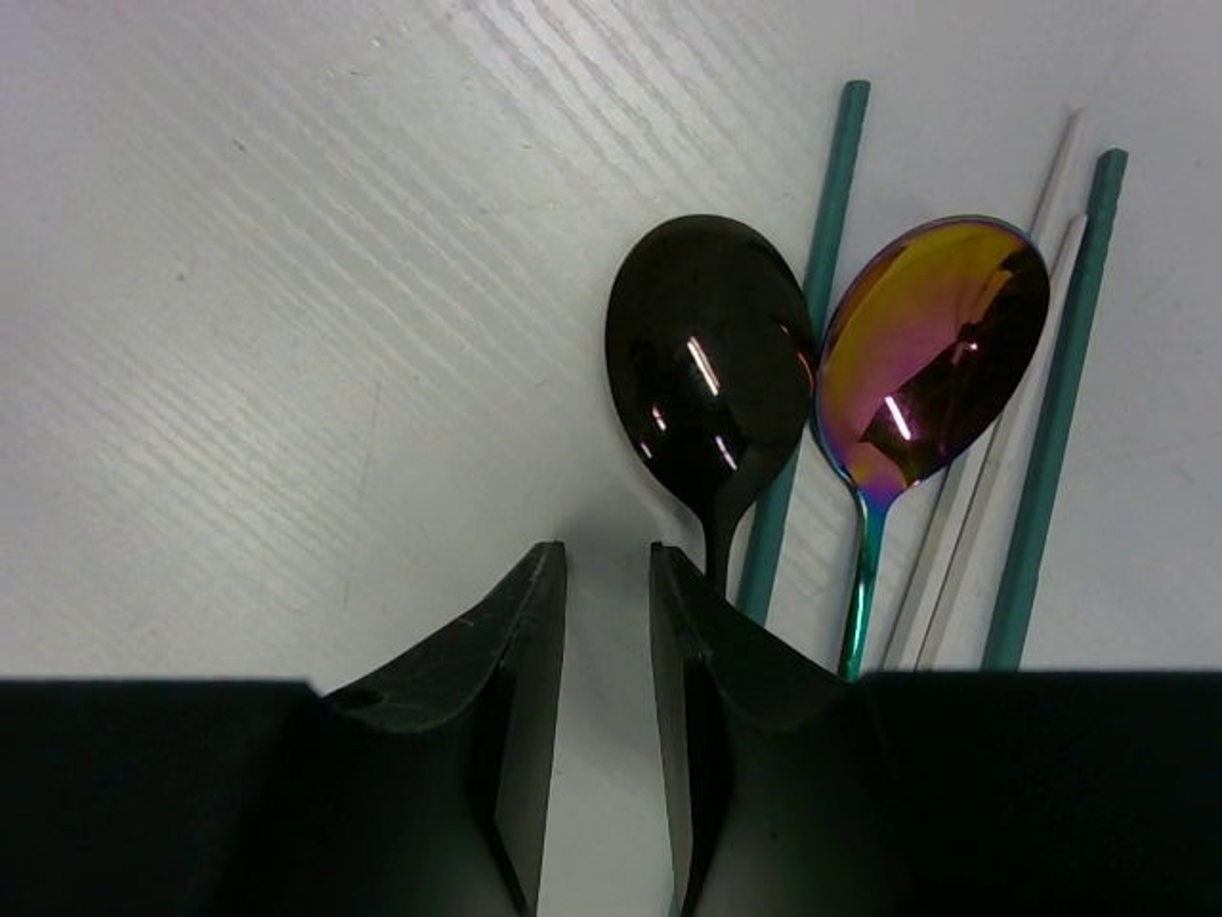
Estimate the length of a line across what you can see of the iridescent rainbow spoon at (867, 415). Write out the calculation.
Real size ≈ 3.0 cm
Opposite edges: (816, 386), (952, 463)
Size in the image = √((952 - 816)² + (463 - 386)²) = 156 px
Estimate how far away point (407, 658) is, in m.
0.09
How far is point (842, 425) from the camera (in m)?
0.14
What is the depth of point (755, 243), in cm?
13.7
